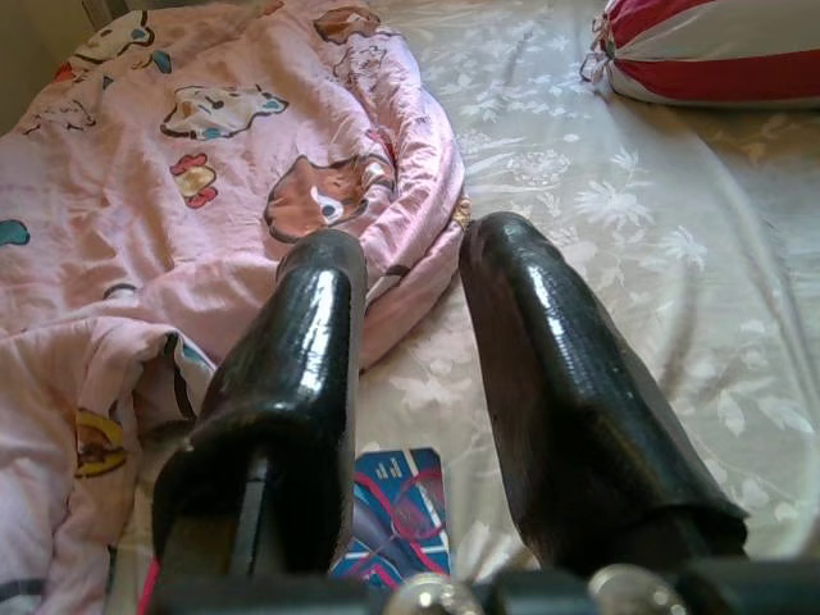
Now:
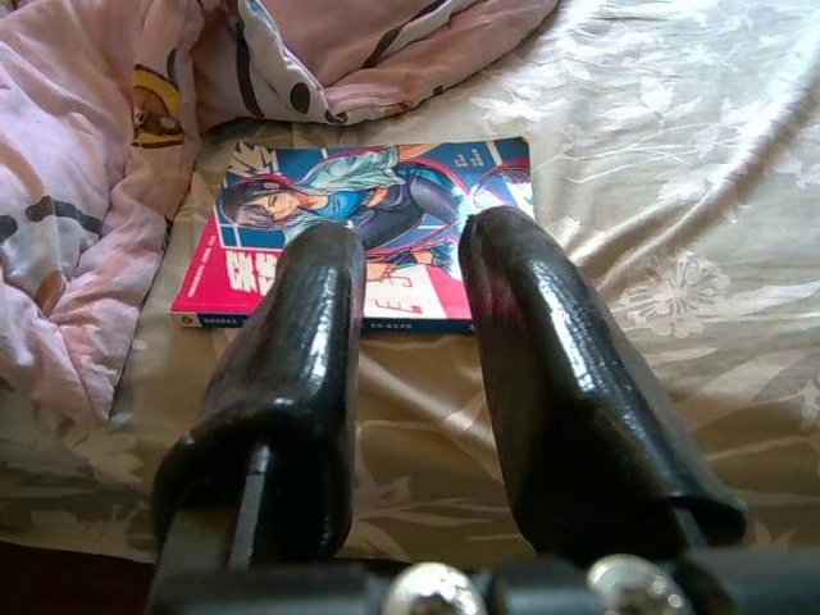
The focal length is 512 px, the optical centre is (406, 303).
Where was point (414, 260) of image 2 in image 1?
hidden
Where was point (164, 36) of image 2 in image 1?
[106, 389]
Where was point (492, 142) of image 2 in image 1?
[408, 452]
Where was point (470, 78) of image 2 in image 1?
[389, 353]
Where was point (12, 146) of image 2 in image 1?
out of view
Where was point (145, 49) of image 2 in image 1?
[88, 396]
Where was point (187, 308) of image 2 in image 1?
out of view
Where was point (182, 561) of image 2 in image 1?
on the gripper
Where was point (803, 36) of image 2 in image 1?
[662, 296]
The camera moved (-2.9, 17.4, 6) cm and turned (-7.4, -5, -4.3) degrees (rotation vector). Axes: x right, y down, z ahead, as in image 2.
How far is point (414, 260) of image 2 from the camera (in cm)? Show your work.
Match in image 1: hidden, so can't triangulate
Estimated depth ≈ 30.3 cm
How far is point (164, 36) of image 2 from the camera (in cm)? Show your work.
Match in image 1: (106, 389)
Lens distortion: small
With the camera's turn undone = (106, 389) rotated by (7.4, 5, 4.3) degrees = (163, 300)
Disparity in y = 300 - 36 = 264 px
Pixels from centre = 300 - 303 = -3 px
Depth = (focal length × move down - pixels from centre × move ahead) / disparity = (512 × 17.4 - (-3) × 6) / 264 = (8908.8 - (-18)) / 264 = 8926.8 / 264 = 33.8 cm
